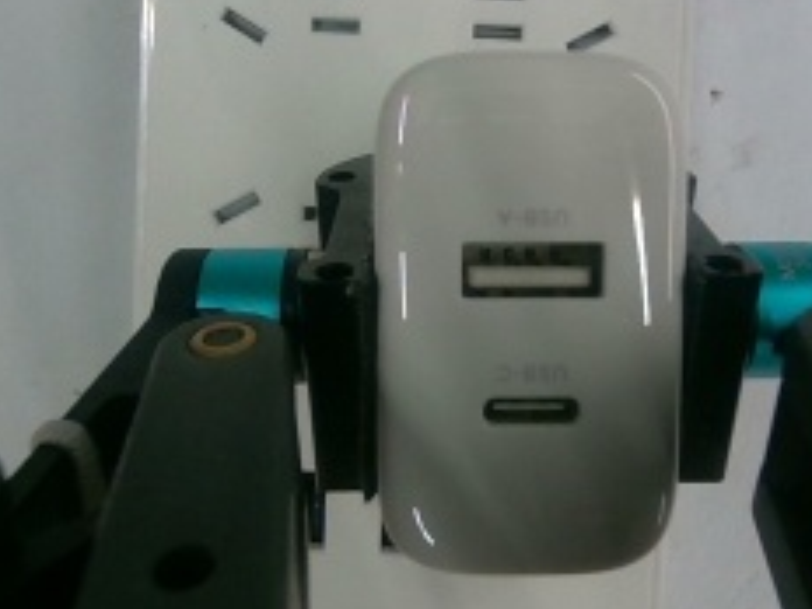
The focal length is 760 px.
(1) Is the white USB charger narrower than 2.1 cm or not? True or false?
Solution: false
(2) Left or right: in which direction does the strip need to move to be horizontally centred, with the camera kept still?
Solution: right
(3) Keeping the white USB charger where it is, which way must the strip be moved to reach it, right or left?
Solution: right
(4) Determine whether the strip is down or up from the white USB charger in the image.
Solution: up
